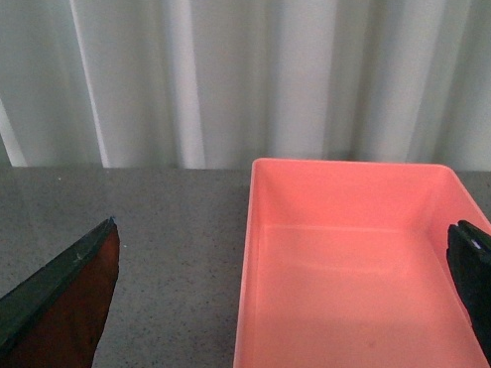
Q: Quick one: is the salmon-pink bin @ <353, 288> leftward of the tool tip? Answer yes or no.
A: no
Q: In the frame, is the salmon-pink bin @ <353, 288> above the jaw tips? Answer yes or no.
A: no
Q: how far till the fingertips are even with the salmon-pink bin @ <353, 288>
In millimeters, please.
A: about 234 mm
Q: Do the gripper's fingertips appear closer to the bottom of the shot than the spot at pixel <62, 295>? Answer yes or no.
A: no
